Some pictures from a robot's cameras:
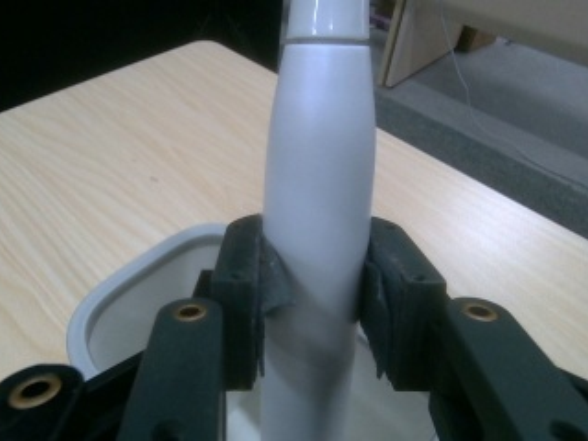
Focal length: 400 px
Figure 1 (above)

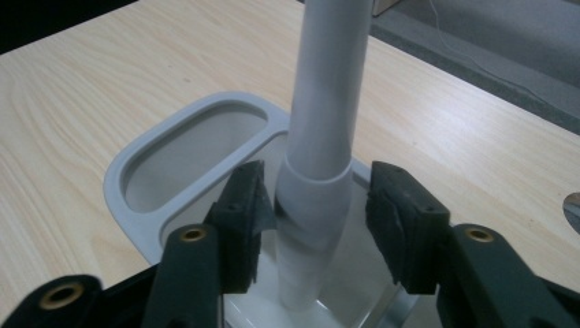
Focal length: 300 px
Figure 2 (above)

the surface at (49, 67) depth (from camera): 12.6in
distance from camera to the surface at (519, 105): 49.3in
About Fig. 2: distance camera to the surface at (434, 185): 9.6in
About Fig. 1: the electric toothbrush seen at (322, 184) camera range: 3.3in
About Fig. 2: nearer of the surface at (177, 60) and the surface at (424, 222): the surface at (424, 222)
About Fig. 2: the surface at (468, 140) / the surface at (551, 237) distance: 3.8in
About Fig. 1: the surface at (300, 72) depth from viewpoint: 3.2in
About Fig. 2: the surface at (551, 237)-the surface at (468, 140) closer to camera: the surface at (551, 237)
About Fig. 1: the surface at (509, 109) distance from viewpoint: 66.5in
